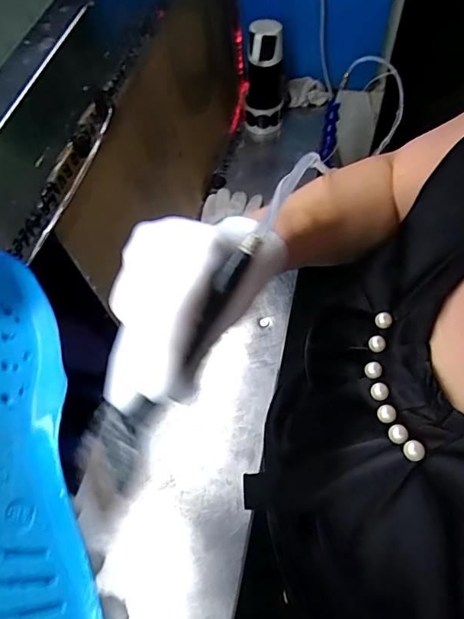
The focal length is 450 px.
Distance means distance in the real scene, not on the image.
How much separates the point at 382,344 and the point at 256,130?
79.3 cm

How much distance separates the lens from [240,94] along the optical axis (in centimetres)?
100.9

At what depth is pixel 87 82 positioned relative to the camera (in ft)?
1.528

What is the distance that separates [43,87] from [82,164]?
0.081 m

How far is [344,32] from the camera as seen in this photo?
87.3cm

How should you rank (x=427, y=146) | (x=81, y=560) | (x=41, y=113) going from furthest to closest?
(x=41, y=113) → (x=427, y=146) → (x=81, y=560)

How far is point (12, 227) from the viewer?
0.385 metres

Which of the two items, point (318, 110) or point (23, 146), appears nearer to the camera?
point (23, 146)

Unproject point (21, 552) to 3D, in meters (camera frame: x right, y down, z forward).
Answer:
(-0.096, 0.111, 0.205)

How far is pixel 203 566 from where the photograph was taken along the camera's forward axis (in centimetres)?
55.2

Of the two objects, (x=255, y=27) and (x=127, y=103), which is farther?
(x=255, y=27)

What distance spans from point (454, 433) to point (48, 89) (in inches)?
16.84

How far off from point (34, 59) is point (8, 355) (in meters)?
0.290

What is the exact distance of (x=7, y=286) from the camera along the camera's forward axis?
0.279 meters

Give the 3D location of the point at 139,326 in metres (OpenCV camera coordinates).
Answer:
(-0.050, 0.009, 0.240)

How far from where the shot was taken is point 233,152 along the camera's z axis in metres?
0.932

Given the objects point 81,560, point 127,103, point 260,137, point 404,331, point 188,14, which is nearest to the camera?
point 81,560

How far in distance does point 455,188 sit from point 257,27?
69.7cm

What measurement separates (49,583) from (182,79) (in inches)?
28.67

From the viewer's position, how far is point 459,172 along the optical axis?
10.16 inches

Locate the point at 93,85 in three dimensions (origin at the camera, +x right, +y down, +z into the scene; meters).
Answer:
(-0.149, -0.240, 0.477)

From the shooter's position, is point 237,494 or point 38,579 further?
point 237,494

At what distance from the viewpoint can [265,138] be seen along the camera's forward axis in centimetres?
97.0
